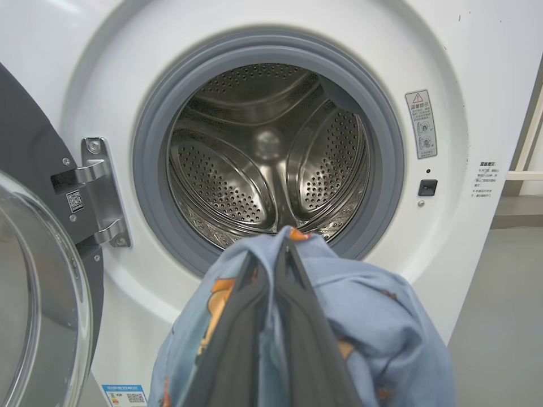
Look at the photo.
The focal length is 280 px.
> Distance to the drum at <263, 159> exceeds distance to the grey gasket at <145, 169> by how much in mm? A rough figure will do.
Estimated 313 mm.
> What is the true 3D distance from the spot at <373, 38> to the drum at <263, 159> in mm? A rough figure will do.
It comes to 381 mm.
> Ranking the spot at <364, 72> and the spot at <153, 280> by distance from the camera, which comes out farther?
The spot at <153, 280> sits farther back.
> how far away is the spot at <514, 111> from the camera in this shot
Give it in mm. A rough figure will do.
Its depth is about 294 mm.
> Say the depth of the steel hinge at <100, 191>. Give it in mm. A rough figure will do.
Looks like 306 mm.
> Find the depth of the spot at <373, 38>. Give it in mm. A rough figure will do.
Roughly 274 mm.
